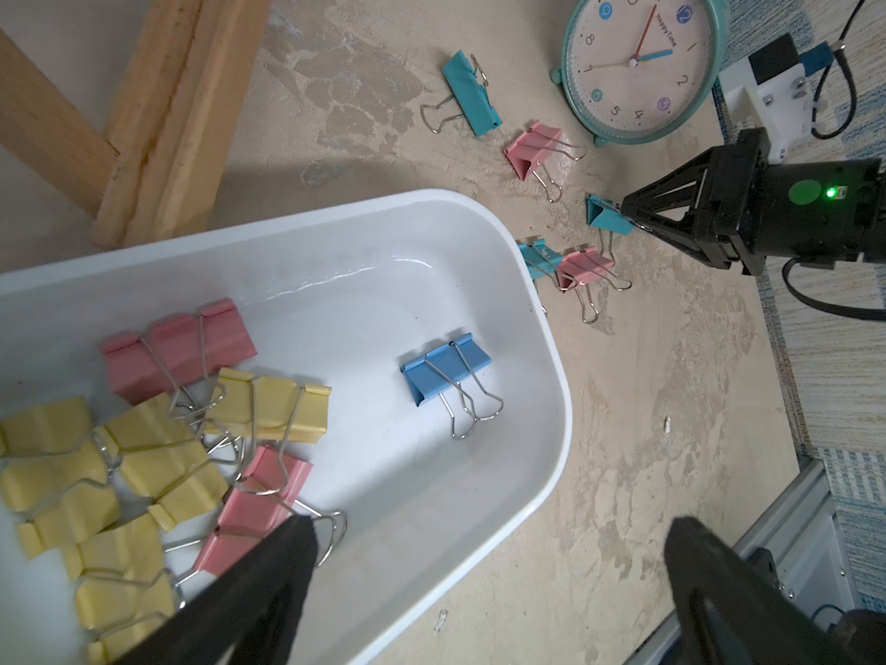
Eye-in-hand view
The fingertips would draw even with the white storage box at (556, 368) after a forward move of 11.6 centimetres.
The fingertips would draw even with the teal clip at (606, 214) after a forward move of 28.2 centimetres.
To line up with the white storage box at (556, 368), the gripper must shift right.
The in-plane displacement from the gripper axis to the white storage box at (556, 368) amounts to 3.4 centimetres right and 2.9 centimetres down.
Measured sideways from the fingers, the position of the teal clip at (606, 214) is 10.1 centimetres right.
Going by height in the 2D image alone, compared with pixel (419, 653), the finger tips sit higher.
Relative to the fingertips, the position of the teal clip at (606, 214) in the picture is higher.
